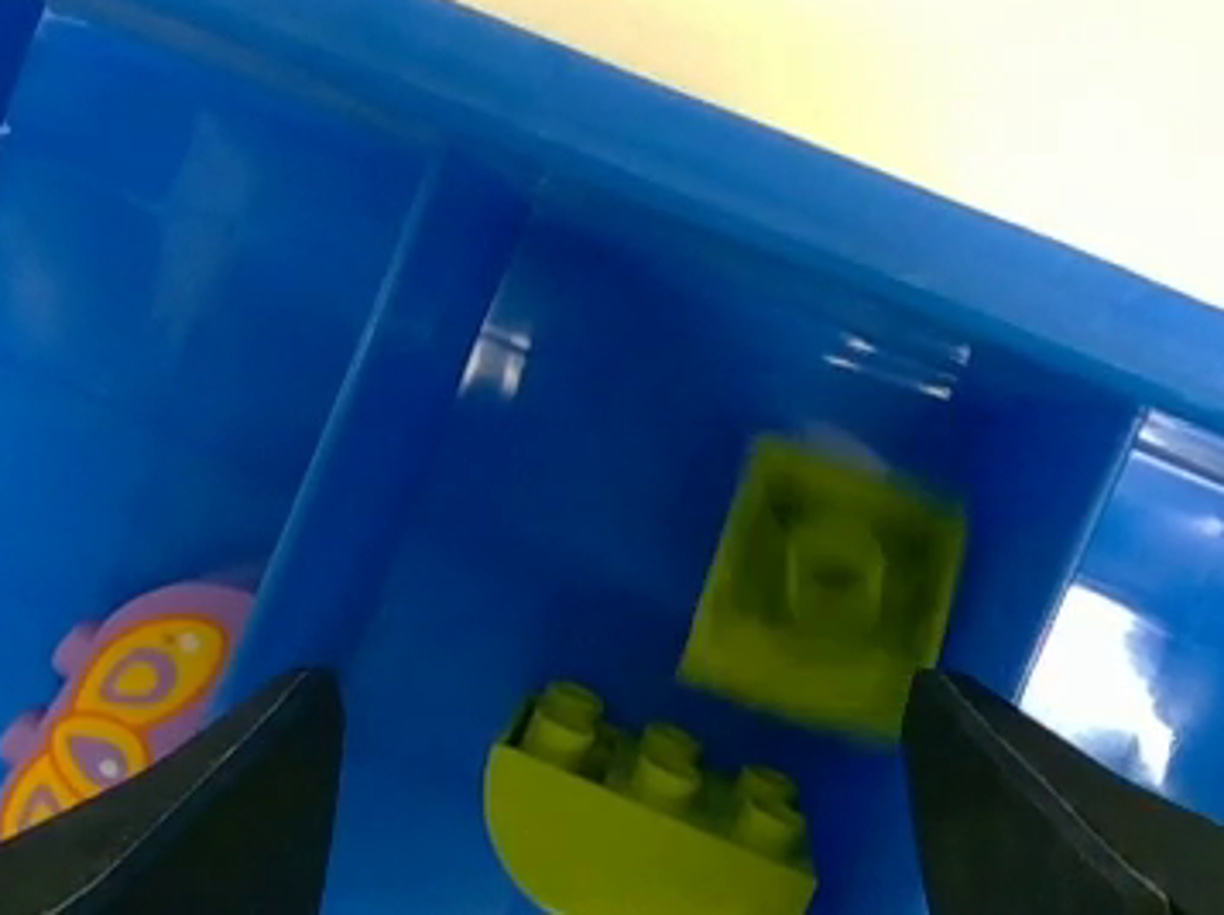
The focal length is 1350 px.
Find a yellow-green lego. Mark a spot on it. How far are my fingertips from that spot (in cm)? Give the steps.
Where the fingertips would meet: pixel (620, 696), depth ≈ 14.9 cm
Yellow-green lego: pixel (639, 844), depth ≈ 17.9 cm
Forward = object depth − fingertip depth = 17.9 − 14.9 = 3.0 cm
Right of the fingertips ≈ 0.2 cm
Down from the fingertips ≈ 2.4 cm
Distance = √(forward² + right² + down²) = √(3.0² + 0.2² + 2.4²) = 3.8 cm
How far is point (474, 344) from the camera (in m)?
0.204
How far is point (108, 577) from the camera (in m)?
0.215
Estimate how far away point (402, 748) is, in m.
0.215
